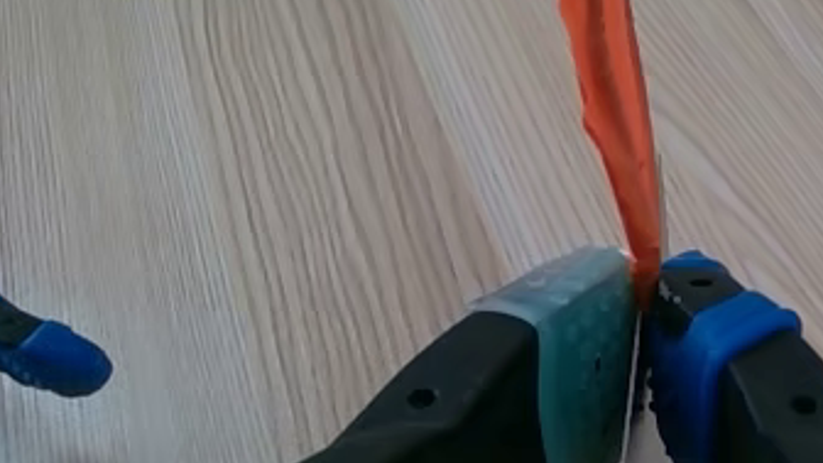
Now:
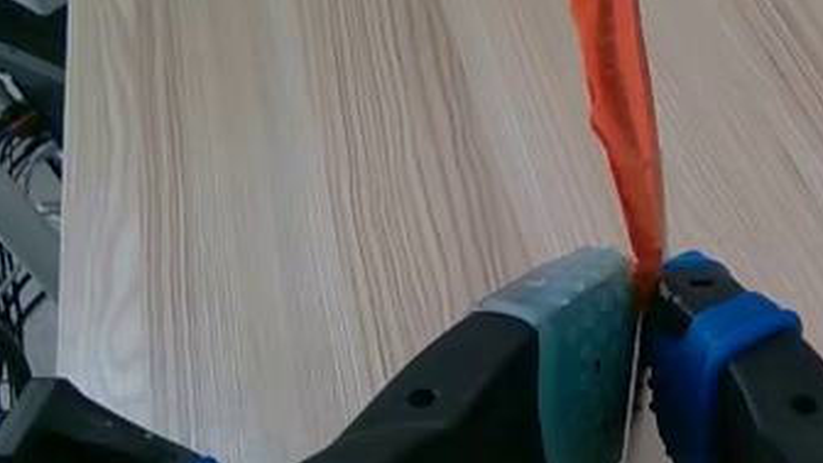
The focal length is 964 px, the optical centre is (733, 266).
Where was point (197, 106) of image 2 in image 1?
out of view
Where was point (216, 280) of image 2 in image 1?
[32, 129]
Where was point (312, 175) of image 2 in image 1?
[156, 10]
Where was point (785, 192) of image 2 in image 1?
[731, 20]
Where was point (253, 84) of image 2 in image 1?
out of view
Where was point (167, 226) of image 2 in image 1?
out of view
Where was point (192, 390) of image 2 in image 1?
out of view
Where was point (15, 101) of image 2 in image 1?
out of view
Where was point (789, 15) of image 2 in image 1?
out of view
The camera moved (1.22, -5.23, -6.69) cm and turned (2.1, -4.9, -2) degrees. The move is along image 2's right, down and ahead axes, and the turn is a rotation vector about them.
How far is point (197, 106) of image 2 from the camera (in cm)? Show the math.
Same point in image 1: out of view, so can't triangulate
Depth by eye ≈ 50.8 cm
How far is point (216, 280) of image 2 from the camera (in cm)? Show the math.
Same point in image 1: (32, 129)
Lens distortion: too large to triangulate
Depth by eye ≈ 43.9 cm
